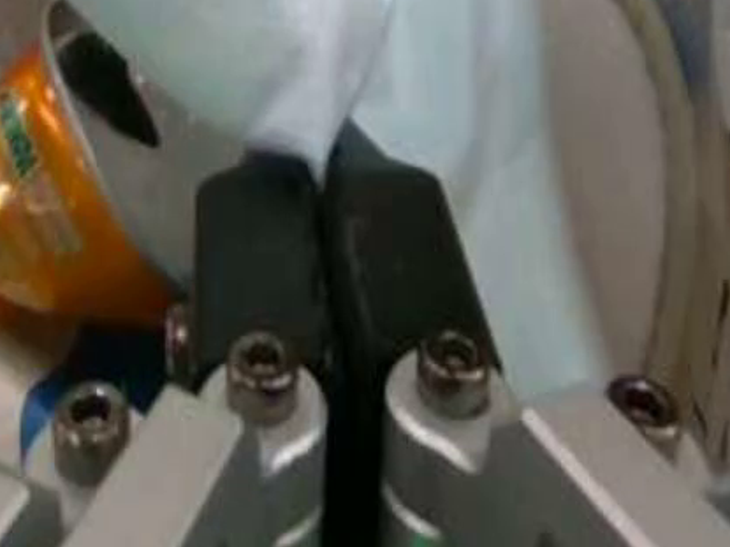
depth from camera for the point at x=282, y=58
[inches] approx. 4.8 in
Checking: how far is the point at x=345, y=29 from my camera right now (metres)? approx. 0.125 m
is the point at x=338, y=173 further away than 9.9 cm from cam yes
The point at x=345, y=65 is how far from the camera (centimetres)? approx. 12.6 cm
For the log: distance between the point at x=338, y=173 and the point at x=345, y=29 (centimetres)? approx. 1.6 cm
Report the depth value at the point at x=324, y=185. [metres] approx. 0.129 m
